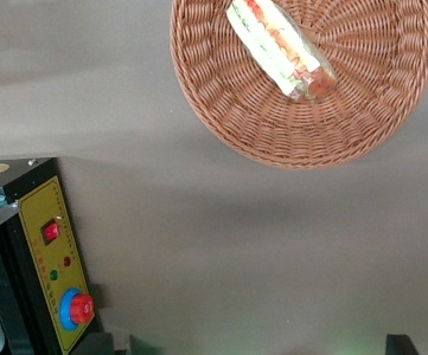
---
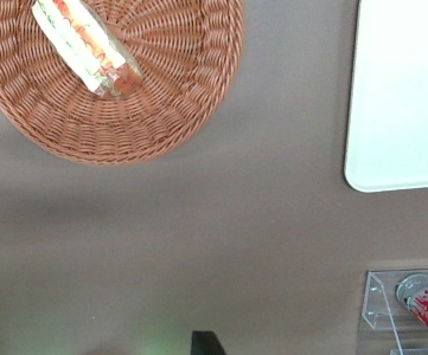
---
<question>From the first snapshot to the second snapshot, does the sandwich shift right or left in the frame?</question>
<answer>Left.</answer>
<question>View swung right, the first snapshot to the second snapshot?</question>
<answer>Yes.</answer>
